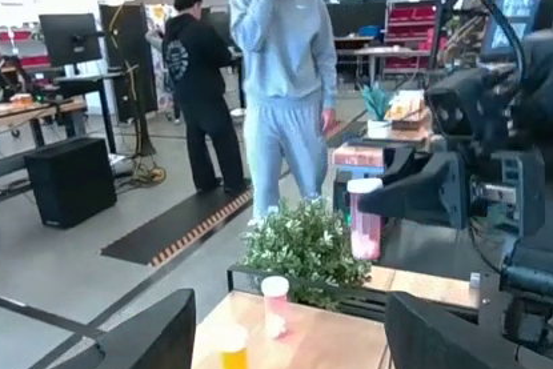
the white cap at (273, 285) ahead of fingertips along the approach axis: 11.7 inches
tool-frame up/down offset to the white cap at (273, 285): 5.5 inches down
